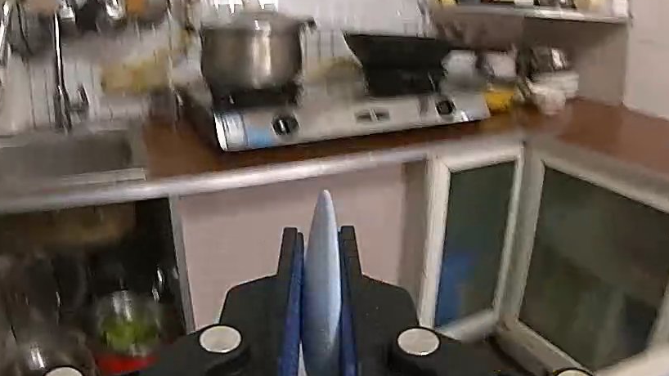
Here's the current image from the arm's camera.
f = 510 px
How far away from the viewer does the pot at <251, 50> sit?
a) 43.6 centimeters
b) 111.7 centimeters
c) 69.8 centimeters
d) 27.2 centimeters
b
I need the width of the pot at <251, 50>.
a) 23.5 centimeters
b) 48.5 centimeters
a
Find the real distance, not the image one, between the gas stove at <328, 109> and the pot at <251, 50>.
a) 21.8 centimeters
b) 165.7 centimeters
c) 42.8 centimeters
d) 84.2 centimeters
a
